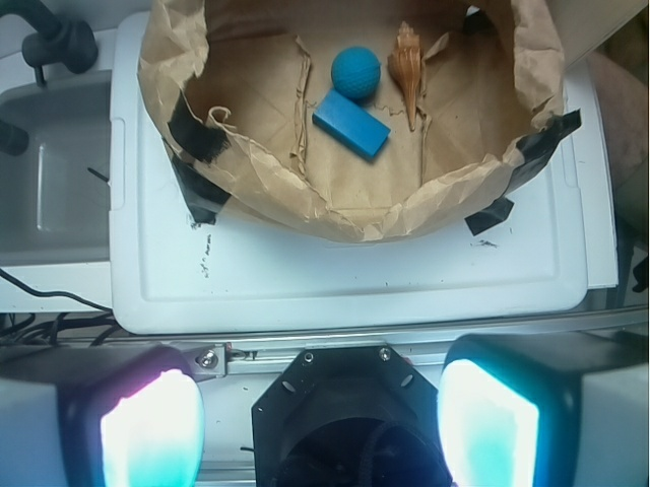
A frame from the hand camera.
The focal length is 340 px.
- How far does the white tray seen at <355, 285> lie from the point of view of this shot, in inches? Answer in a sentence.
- Seen from the camera, the white tray seen at <355, 285> lies at a depth of 11.0 in.
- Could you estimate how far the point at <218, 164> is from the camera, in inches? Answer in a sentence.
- The point at <218, 164> has a depth from the camera of 6.6 in.
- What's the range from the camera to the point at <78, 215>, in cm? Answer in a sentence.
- Seen from the camera, the point at <78, 215> lies at a depth of 30.8 cm.
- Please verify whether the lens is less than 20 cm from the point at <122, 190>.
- No.
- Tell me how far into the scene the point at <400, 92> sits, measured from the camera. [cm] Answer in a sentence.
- The point at <400, 92> sits 28.5 cm from the camera.
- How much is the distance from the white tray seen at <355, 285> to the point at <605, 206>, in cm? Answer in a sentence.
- The straight-line distance between the white tray seen at <355, 285> and the point at <605, 206> is 23.8 cm.
